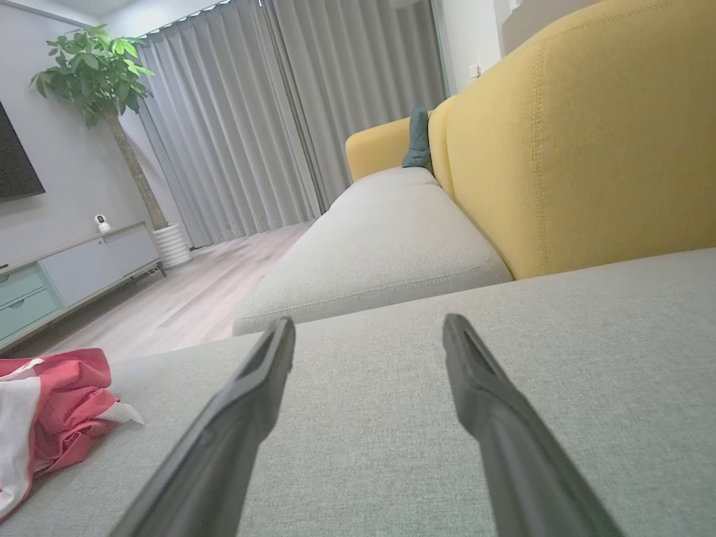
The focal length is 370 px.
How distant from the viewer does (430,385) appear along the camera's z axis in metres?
0.29

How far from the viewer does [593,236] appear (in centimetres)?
53.3

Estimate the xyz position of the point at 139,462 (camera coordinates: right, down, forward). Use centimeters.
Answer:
(-18.8, 16.6, 30.1)

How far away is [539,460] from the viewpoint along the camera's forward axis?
0.06m

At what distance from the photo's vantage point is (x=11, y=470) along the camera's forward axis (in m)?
0.29

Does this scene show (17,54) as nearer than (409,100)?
Yes

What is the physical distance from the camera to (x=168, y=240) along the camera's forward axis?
3.40 m

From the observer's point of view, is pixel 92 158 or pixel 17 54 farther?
pixel 92 158

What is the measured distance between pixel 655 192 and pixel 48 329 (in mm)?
3267

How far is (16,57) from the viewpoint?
2644 mm

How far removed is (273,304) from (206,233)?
383.2cm

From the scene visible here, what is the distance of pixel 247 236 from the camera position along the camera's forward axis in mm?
4081

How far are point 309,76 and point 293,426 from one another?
387.3cm

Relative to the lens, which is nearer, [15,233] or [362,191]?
[362,191]

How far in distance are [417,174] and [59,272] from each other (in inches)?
88.18

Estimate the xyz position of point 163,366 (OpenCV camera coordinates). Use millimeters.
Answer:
(-264, 133, 491)

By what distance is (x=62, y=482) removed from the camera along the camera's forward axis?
0.31 meters
